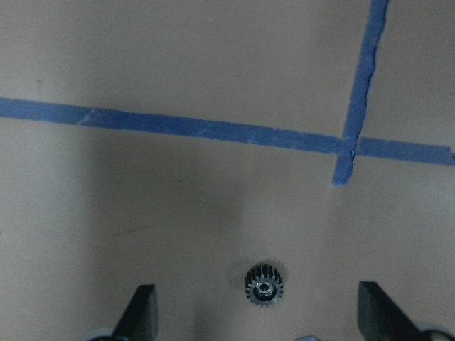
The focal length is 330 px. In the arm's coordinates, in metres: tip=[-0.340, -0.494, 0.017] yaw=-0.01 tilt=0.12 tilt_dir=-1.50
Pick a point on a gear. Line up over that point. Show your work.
Gear: pixel (265, 284)
Spot straight below the gripper: (250, 255)
Error right in the image ≈ 0.008 m
Error up in the image ≈ -0.016 m
Image right, in the arm's axes = (cos(yaw), sin(yaw)) = (cos(-0.01), sin(-0.01)) = (1.000, -0.010)
Image up, in the arm's axes = (-sin(yaw), cos(yaw)) = (0.010, 1.000)
Move = error right * image right + error up * image up = 0.008 * (1.000, -0.010) + (-0.016) * (0.010, 1.000) = (0.008, -0.016) m
New position = tip + move = (-0.340, -0.494) + (0.008, -0.016) = (-0.332, -0.510) m
Distance to move = sqrt(0.008^2 + (-0.016)^2) = 0.018 m
Already lined up (within 0.02 m)? 0.018 < 0.02, so yes
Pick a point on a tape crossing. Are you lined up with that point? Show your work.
Tape crossing: pixel (345, 145)
Spot straight below the gripper: (250, 255)
Error right in the image ≈ 0.050 m
Error up in the image ≈ 0.065 m
Image right, in the arm's axes = (cos(yaw), sin(yaw)) = (cos(-0.01), sin(-0.01)) = (1.000, -0.010)
Image up, in the arm's axes = (-sin(yaw), cos(yaw)) = (0.010, 1.000)
Move = error right * image right + error up * image up = 0.050 * (1.000, -0.010) + 0.065 * (0.010, 1.000) = (0.051, 0.065) m
New position = tip + move = (-0.340, -0.494) + (0.051, 0.065) = (-0.289, -0.429) m
Distance to move = sqrt(0.051^2 + 0.065^2) = 0.083 m
Lined up (within 0.02 m)? 0.083 >= 0.02, so no
